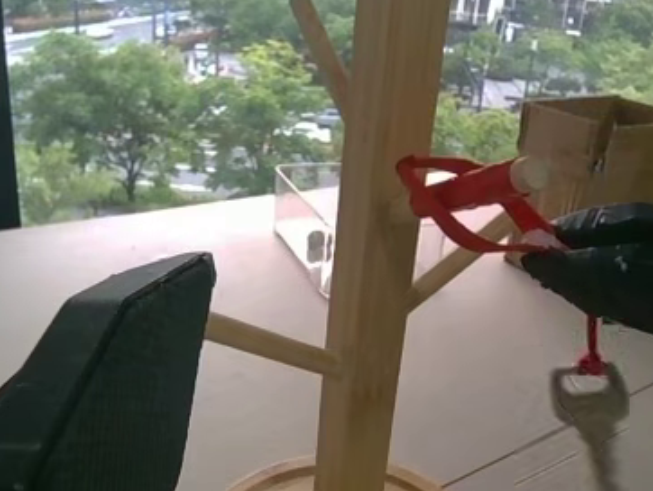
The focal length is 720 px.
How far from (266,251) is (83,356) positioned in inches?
21.21

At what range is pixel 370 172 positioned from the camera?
200 millimetres

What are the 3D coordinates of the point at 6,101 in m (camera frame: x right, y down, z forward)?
(-0.353, -0.160, 0.818)

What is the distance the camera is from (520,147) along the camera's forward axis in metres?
0.569

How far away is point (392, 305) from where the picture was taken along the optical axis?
0.725 feet

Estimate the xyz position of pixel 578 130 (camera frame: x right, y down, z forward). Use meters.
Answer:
(0.194, -0.089, 0.530)

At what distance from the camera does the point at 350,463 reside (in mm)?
251

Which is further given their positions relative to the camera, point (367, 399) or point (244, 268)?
point (244, 268)

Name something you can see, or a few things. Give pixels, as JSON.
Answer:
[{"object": "silver key", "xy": [592, 412]}]

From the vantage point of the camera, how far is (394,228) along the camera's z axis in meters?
0.208

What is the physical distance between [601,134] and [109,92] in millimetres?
752

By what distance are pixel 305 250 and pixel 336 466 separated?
342 millimetres

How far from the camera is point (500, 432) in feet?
1.295

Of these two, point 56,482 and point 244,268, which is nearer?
point 56,482

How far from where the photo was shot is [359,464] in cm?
25.3

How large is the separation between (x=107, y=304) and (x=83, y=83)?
3.402ft

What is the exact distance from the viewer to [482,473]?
36.4 cm
